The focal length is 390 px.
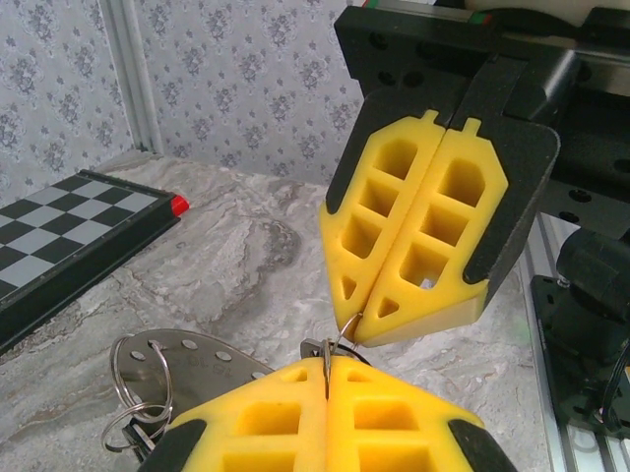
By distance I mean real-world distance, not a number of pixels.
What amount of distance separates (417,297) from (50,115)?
0.73m

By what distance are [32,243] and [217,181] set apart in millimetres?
292

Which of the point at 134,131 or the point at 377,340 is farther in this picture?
the point at 134,131

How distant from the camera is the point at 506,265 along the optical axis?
0.10 meters

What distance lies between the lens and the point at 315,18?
610 mm

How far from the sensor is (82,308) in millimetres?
418

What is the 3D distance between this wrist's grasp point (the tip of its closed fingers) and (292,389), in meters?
0.02

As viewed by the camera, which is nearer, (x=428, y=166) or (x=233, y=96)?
(x=428, y=166)

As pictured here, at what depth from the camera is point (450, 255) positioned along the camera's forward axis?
0.314ft

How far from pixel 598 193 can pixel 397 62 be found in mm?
74

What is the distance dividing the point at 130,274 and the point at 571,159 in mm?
469

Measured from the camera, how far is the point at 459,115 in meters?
0.10

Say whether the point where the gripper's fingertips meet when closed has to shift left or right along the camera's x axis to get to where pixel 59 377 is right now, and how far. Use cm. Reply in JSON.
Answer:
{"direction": "left", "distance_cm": 23.9}

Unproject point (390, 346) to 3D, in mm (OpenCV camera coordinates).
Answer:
(72, 113, 394)

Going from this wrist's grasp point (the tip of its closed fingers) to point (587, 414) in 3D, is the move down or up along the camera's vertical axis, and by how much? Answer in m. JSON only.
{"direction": "down", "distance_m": 0.120}

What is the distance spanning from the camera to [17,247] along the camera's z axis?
434 mm

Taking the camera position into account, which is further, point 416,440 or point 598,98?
point 598,98

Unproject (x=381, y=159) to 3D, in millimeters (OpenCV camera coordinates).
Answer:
(17, -22, 109)

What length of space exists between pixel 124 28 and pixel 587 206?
2.670 ft

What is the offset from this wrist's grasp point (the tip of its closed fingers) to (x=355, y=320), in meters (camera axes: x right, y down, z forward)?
(0.009, -0.012, 0.014)

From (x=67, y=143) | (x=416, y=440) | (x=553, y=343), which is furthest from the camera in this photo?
(x=67, y=143)

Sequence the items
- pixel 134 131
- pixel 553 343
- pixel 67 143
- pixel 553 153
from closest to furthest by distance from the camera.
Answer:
1. pixel 553 153
2. pixel 553 343
3. pixel 67 143
4. pixel 134 131

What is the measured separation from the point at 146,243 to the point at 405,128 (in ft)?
1.58

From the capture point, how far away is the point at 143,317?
1.349ft

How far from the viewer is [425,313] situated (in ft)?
0.32

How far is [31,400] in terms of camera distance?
330mm

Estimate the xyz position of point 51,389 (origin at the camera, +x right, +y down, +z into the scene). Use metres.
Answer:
(-0.238, 0.136, 0.338)
